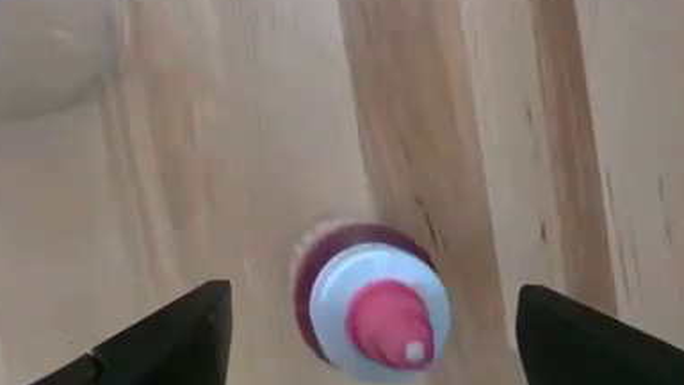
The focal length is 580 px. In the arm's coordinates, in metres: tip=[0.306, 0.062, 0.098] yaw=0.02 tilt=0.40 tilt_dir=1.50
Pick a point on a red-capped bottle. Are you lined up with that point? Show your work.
Red-capped bottle: pixel (367, 302)
Going straight down, the gripper lands at: (387, 313)
Gap right in the image ≈ -0.003 m
Gap up in the image ≈ 0.002 m
Image right, in the arm's axes = (cos(yaw), sin(yaw)) = (cos(0.02), sin(0.02)) = (1.000, 0.020)
Image up, in the arm's axes = (-sin(yaw), cos(yaw)) = (-0.020, 1.000)
Move = gap right × image right + gap up × image up = -0.003 × (1.000, 0.020) + 0.002 × (-0.020, 1.000) = (-0.003, 0.002) m
Target = tip + move = (0.306, 0.062) + (-0.003, 0.002) = (0.303, 0.064) m
Distance to move = √((-0.003)² + 0.002²) = 0.004 m
Lined up (within 0.02 m)? 0.004 < 0.02, so yes
